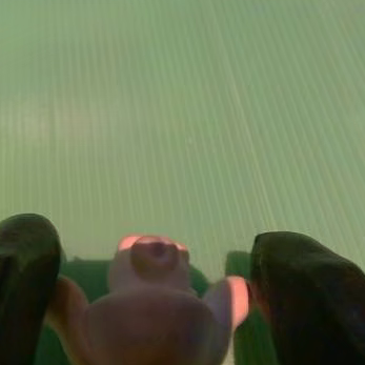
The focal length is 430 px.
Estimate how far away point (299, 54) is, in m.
0.15
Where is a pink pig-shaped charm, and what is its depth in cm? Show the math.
Pixel: (144, 330)
Endpoints: (63, 278), (223, 358)
Size in the image = √((223 − 63)² + (358 − 278)²) = 179 px
True size ≈ 4.0 cm
Distance = focal length × true size ÷ size in the image = 430 × 4.0 ÷ 179 = 9.6 cm
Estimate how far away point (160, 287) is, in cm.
9.7
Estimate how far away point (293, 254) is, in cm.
8.4
